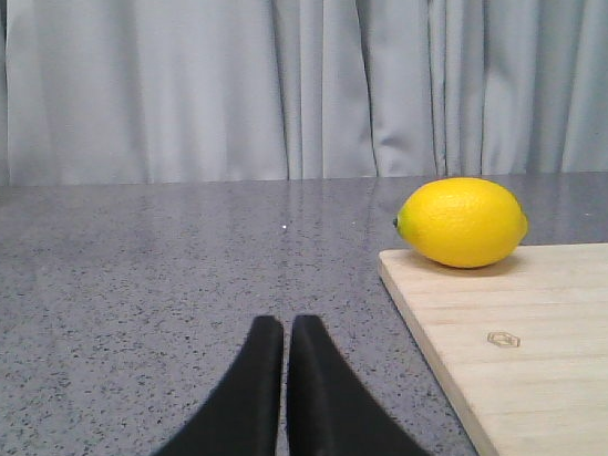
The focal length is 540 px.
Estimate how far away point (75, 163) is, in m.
0.722
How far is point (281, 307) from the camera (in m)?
0.383
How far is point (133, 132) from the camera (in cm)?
72.3
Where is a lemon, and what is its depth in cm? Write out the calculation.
Position in the image: (465, 221)
Edge pixels: (419, 188), (508, 253)
Size in the image = sqrt((508 - 419)**2 + (253 - 188)**2) = 110 px
Physical size ~ 7.5 cm
Depth = focal length * physical size / size in the image = 540 * 7.5 / 110 = 36.8 cm
